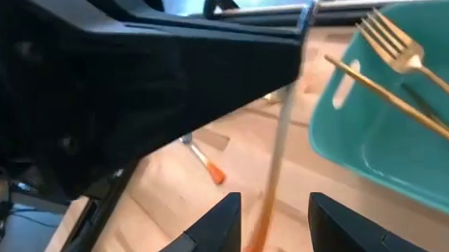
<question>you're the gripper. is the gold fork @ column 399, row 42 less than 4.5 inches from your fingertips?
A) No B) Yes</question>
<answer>A) No</answer>
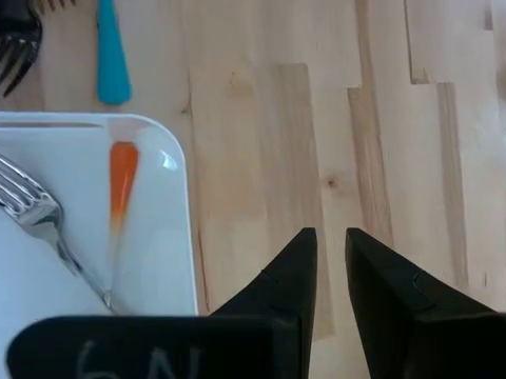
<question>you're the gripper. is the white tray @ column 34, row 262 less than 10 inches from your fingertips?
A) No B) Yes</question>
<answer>B) Yes</answer>
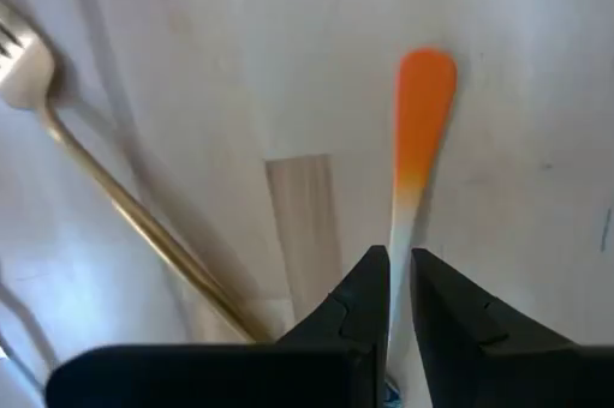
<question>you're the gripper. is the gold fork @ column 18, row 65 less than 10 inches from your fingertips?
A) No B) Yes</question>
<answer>B) Yes</answer>
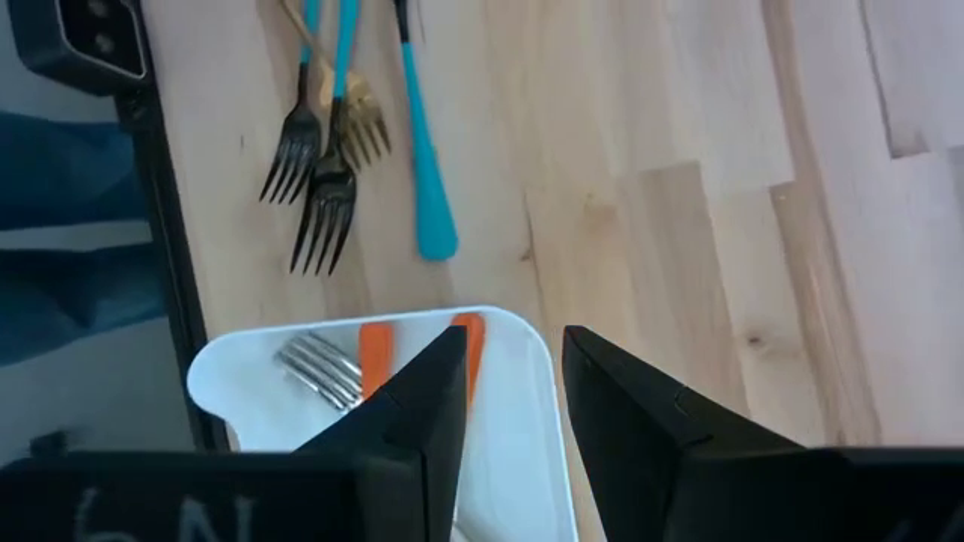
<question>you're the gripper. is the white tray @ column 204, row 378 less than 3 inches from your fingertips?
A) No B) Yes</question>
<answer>A) No</answer>
